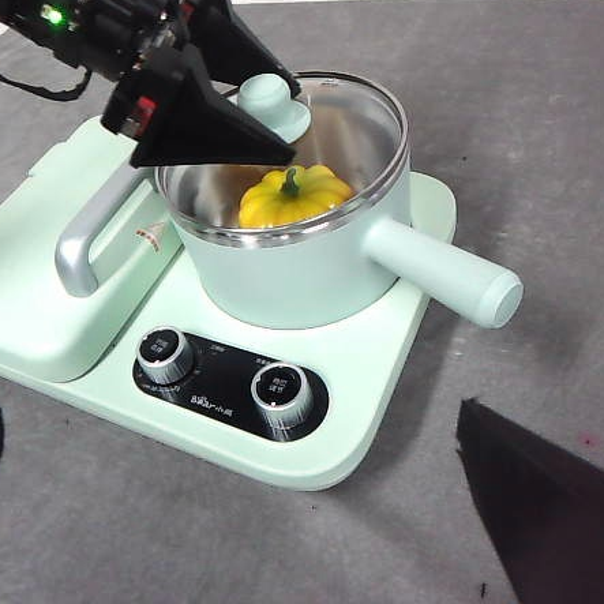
Prompt: If I wanted my jaws lined up with the pumpkin at <296, 195>, how far would I slide sideways in inches? Return JSON. Use signs: + is right.
Response: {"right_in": 1.7}

Prompt: Moving forward 6 inches along where it's aimed, does the hand stay short of the lid at <334, 105>? Return JSON.
Response: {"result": true}

Prompt: Does reaching the lid at <334, 105> mean moving the hand left or right? Return JSON.
Response: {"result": "right"}

Prompt: Quick check: fingertips to the pumpkin at <296, 195>, along the approach axis, how far in inches? Return JSON.
Response: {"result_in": 11.4}

